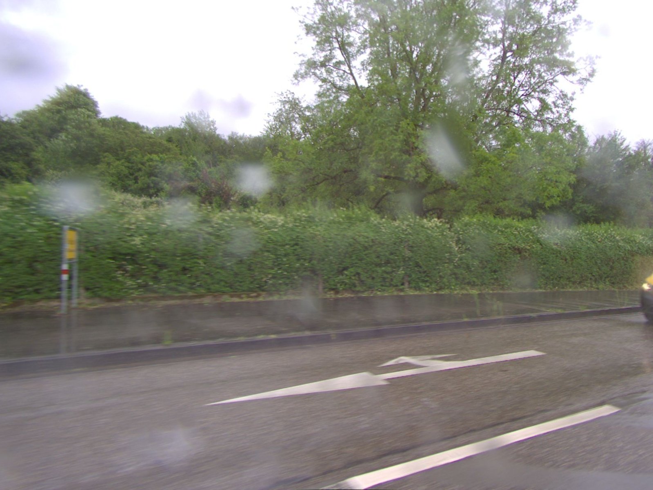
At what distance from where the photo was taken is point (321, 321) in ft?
37.8

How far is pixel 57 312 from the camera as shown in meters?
9.36

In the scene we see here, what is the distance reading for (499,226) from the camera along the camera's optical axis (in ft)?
47.9

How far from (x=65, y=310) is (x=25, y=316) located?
1.17 meters

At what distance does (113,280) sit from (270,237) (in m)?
3.90

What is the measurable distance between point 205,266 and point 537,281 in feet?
38.9

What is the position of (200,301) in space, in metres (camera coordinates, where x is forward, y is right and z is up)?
(10.37, -3.18, -1.38)

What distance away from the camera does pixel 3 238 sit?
8.96m

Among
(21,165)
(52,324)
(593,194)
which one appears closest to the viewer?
(52,324)

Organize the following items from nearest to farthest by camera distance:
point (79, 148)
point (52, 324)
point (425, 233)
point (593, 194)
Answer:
point (52, 324)
point (425, 233)
point (593, 194)
point (79, 148)

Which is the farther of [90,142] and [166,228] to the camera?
[90,142]

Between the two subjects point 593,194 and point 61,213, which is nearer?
point 61,213

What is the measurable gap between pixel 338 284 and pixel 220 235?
3.63 metres

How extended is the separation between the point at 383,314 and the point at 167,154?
45051 mm

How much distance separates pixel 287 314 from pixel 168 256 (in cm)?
337

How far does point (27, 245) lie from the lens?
910cm

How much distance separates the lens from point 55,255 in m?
9.26

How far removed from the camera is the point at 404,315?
12.7 m

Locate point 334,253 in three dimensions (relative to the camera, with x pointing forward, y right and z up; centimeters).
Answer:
(1179, 25, -25)

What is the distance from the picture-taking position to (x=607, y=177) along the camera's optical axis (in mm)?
20932

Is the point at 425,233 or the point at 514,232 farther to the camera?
the point at 514,232

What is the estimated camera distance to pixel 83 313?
9524 mm

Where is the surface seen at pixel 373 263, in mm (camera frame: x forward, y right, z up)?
(12510, 1491, -558)
